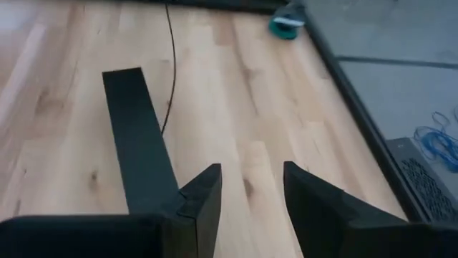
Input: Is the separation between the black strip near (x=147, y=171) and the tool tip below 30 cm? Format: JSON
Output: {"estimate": true}
